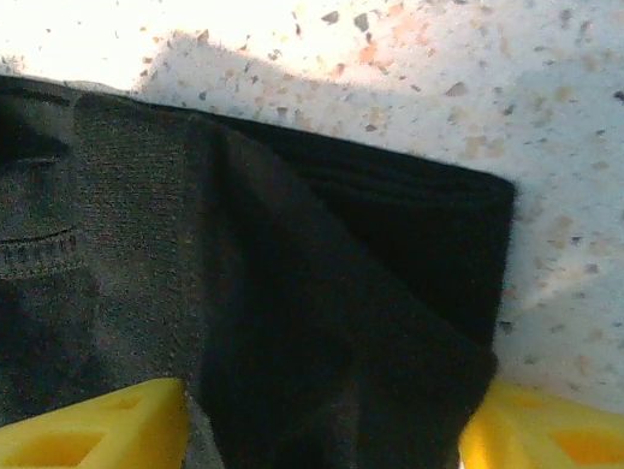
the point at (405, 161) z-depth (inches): 3.5
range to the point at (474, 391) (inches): 3.2
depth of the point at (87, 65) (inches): 4.9
